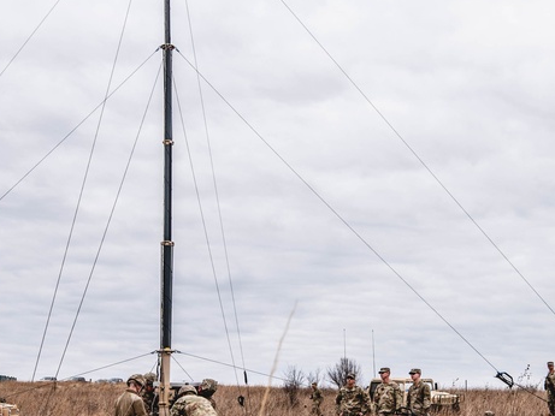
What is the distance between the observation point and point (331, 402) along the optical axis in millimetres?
30403

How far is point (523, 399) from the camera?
2397 centimetres

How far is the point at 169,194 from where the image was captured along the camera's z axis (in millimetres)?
10055

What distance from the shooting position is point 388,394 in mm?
16968

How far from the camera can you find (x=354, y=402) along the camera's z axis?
17113 millimetres

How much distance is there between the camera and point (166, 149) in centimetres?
1024

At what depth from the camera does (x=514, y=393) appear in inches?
1145

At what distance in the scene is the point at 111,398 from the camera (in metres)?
31.6

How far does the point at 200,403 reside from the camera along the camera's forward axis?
10.4 metres

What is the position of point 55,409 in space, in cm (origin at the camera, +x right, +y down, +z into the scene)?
(-635, 577, 2397)
